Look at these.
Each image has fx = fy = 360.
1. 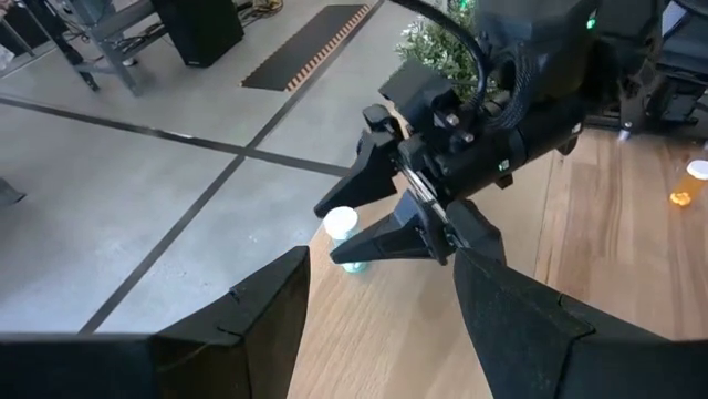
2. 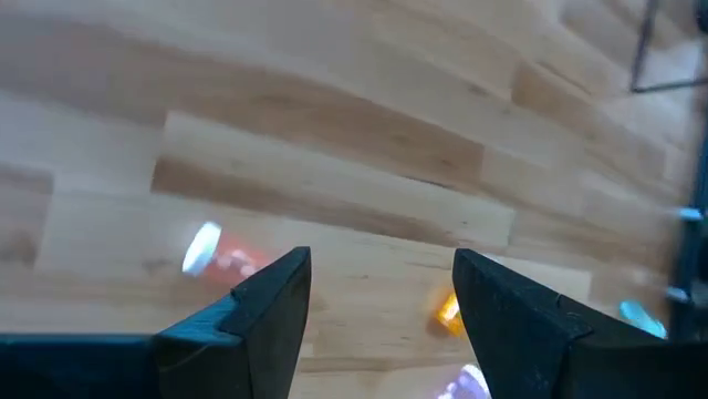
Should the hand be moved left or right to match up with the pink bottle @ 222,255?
Left for the pink bottle @ 222,255.

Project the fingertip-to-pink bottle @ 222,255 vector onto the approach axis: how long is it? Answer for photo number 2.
About 87 mm along the axis.

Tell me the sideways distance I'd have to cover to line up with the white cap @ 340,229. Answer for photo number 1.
Estimate: 22 mm to the left.

